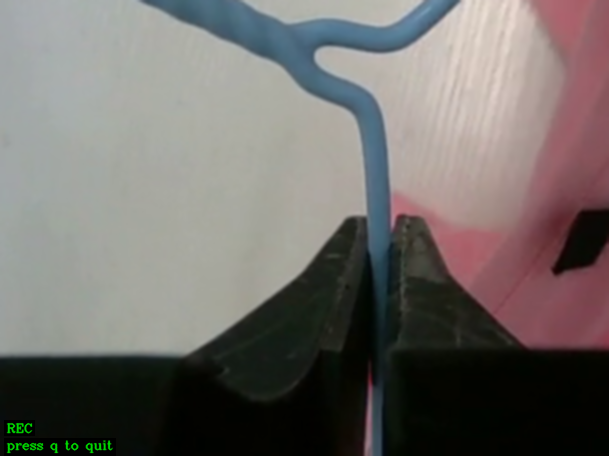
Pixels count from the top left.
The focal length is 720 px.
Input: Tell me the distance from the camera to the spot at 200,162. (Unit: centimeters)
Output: 33.7 cm
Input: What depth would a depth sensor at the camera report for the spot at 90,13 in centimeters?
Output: 34.5 cm
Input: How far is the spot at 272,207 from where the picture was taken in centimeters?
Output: 33.0 cm
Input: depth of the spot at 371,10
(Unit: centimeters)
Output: 31.1 cm
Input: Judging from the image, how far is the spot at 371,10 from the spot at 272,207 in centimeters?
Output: 9.9 cm
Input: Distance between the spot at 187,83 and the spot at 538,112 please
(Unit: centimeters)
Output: 15.9 cm
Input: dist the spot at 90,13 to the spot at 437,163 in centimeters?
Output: 17.8 cm
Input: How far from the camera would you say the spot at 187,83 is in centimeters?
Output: 33.5 cm
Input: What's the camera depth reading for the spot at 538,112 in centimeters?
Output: 29.6 cm
